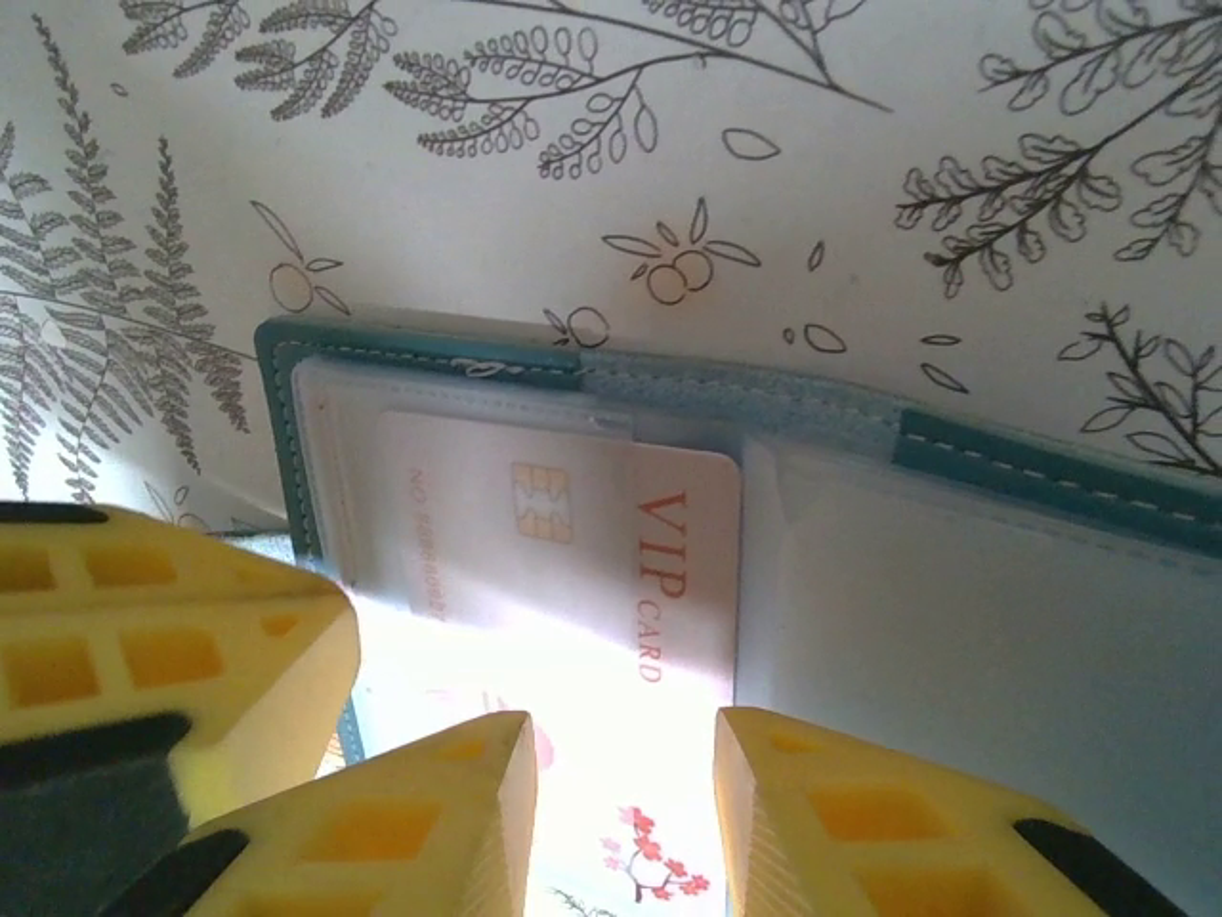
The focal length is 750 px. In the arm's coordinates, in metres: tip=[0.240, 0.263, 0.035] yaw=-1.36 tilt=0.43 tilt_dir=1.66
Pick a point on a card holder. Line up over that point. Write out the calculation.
Card holder: at (978, 597)
Going straight down, the gripper lands at: (664, 678)
Error right in the image ≈ 0.037 m
Error up in the image ≈ 0.020 m
Image right, in the arm's axes = (cos(yaw), sin(yaw)) = (cos(-1.36), sin(-1.36)) = (0.209, -0.978)
Image up, in the arm's axes = (-sin(yaw), cos(yaw)) = (0.978, 0.209)
Move = error right × image right + error up × image up = 0.037 × (0.209, -0.978) + 0.020 × (0.978, 0.209) = (0.027, -0.032) m
New position = tip + move = (0.240, 0.263) + (0.027, -0.032) = (0.267, 0.231) m
Length of the move = √(0.027² + (-0.032)²) = 0.042 m
Lined up already (within 0.02 m)? 0.042 ≥ 0.02, so no
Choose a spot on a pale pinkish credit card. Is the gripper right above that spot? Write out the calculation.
Pale pinkish credit card: at (562, 562)
Going straight down, the gripper lands at: (664, 678)
Error right in the image ≈ -0.015 m
Error up in the image ≈ 0.016 m
Image right, in the arm's axes = (cos(yaw), sin(yaw)) = (cos(-1.36), sin(-1.36)) = (0.209, -0.978)
Image up, in the arm's axes = (-sin(yaw), cos(yaw)) = (0.978, 0.209)
Move = error right × image right + error up × image up = -0.015 × (0.209, -0.978) + 0.016 × (0.978, 0.209) = (0.013, 0.018) m
New position = tip + move = (0.240, 0.263) + (0.013, 0.018) = (0.253, 0.281) m
Length of the move = √(0.013² + 0.018²) = 0.022 m
Lined up (within 0.02 m)? 0.022 ≥ 0.02, so no
